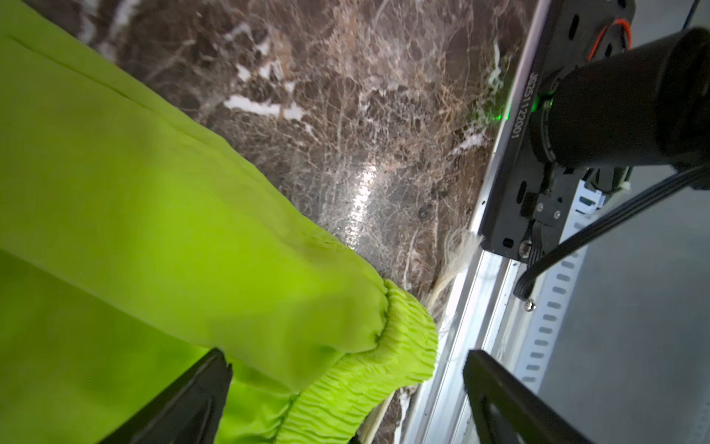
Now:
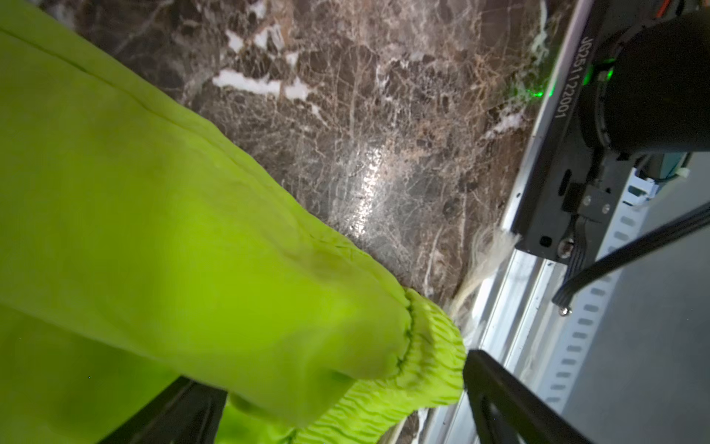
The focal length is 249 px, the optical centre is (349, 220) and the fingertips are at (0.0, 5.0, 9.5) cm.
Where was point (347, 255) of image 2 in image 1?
[334, 248]
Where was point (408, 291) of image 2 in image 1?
[387, 280]
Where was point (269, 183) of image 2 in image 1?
[269, 188]
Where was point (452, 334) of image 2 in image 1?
[425, 319]
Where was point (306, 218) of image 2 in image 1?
[299, 217]
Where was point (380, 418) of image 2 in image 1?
[364, 399]
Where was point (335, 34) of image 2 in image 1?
[325, 68]
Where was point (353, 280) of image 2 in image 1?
[338, 268]
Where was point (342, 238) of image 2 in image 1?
[330, 236]
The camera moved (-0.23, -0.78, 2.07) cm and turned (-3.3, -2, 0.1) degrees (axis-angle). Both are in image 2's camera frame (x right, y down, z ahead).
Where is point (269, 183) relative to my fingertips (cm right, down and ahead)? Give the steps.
Same point in image 1: (269, 188)
Lens distortion: small
Without the rotation = (269, 188) rotated by (3.3, 2, -0.1) degrees = (278, 174)
Parallax in x = 278 - 269 = 9 px, too small to triangulate
Depth ≈ 10.8 cm
Right of the camera = (x - centre x) × depth / focal length = (269 - 349) × 10.8 / 249 = -3.5 cm
Down from the camera = (y - centre y) × depth / focal length = (183 - 220) × 10.8 / 249 = -1.6 cm
From the fingertips = (right, down, depth) - fingertips = (-3.5, -1.6, 10.8) - (0.0, 5.0, 9.5) = (-3.5, -6.6, 1.3) cm
Is that point where the fingertips would close? no
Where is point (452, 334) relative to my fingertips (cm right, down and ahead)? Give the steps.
Same point in image 1: (425, 319)
Lens distortion: small
Without the rotation = (425, 319) rotated by (3.3, 2, -0.1) degrees = (433, 304)
Parallax in y = 304 - 334 = -30 px
Pixels from centre = 304 - 220 = 84 px
Depth = (focal length × move down - pixels from centre × move ahead) / parallax = (249 × (-0.78) - 84 × 2.07) / (-30) = (-194.22 - 173.88) / (-30) = -368.1 / (-30) = 12.3 cm
Right of the camera ≈ 5.1 cm
Down from the camera ≈ 5.3 cm
From the fingertips = (right, down, depth) - fingertips = (5.1, 5.3, 12.3) - (0.0, 5.0, 9.5) = (5.1, 0.3, 2.8) cm
Is that point where the fingertips would close? no
